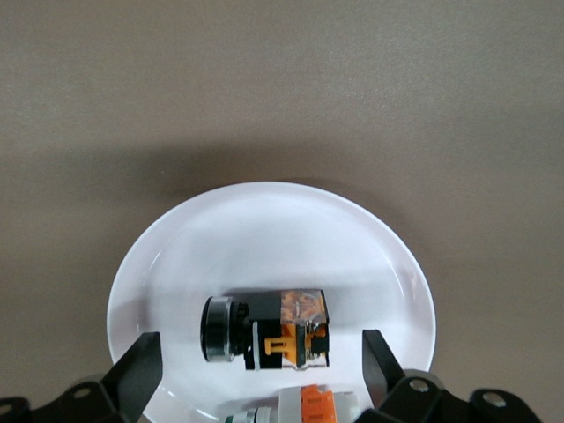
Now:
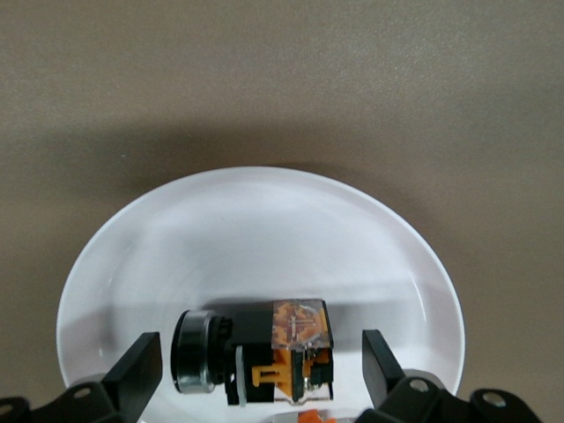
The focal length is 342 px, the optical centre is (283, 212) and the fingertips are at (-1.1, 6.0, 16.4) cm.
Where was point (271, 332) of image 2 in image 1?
[279, 312]
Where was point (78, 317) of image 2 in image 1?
[123, 301]
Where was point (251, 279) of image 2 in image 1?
[263, 272]
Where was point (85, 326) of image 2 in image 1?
[127, 310]
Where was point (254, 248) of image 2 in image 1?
[265, 246]
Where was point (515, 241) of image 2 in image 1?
[477, 242]
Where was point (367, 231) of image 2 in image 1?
[356, 233]
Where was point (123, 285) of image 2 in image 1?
[159, 278]
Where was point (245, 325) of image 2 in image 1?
[259, 307]
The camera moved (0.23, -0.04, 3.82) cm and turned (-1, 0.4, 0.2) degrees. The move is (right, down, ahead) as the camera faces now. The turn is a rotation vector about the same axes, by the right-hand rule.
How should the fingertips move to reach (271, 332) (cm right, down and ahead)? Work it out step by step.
Match in image 1: (279, 312)
Lens distortion: small
Without the rotation = (279, 312) rotated by (1, -0.4, -0.2) degrees = (277, 306)
Parallax in y = 306 - 332 = -26 px
Pixels from centre = 306 - 212 = 94 px
Depth = (focal length · move down - pixels from centre · move ahead) / parallax = (342 · (-0.04) - 94 · 3.82) / (-26) = (-13.68 - 359.08) / (-26) = -372.76 / (-26) = 14.3 cm
Right of the camera = (x - centre x) · depth / focal length = (271 - 283) · 14.3 / 342 = -0.5 cm
Down from the camera = (y - centre y) · depth / focal length = (332 - 212) · 14.3 / 342 = 5.0 cm
Offset = (right, down, depth) - fingertips = (-0.5, 5.0, 14.3) - (-1.1, 6.0, 16.4) = (0.6, -1.0, -2.1) cm
Would the fingertips close on that exact spot? maybe
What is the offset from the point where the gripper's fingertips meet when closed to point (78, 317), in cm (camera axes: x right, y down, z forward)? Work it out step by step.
Match in image 1: (123, 301)
Lens distortion: small
Without the rotation = (123, 301) rotated by (1, -0.4, -0.2) degrees = (121, 295)
Parallax in x = 121 - 78 = 43 px
Pixels from centre = 121 - 283 = -162 px
Depth = (focal length · move right - pixels from centre · move ahead) / parallax = (342 · 0.23 - (-162) · 3.82) / 43 = (78.66 - (-618.84)) / 43 = 697.5 / 43 = 16.2 cm
Right of the camera = (x - centre x) · depth / focal length = (78 - 283) · 16.2 / 342 = -9.7 cm
Down from the camera = (y - centre y) · depth / focal length = (317 - 212) · 16.2 / 342 = 5.0 cm
Offset = (right, down, depth) - fingertips = (-9.7, 5.0, 16.2) - (-1.1, 6.0, 16.4) = (-8.6, -1.0, -0.2) cm
Would the fingertips close on that exact spot? no
